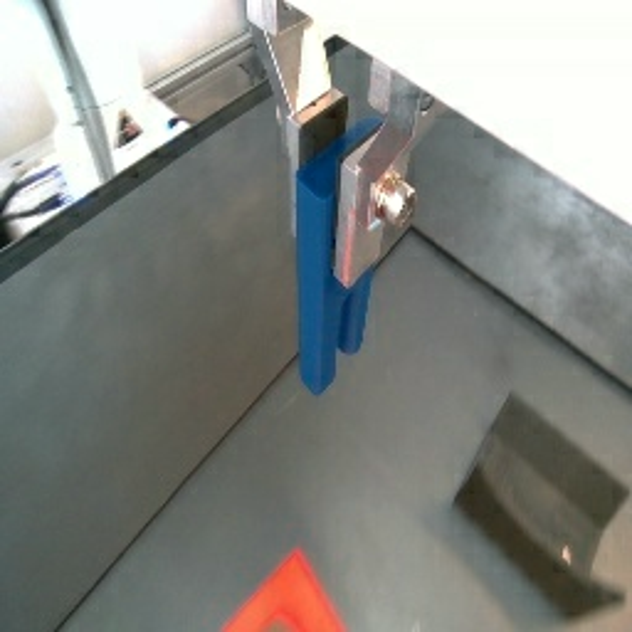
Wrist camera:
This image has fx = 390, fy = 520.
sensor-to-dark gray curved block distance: 39.1 cm
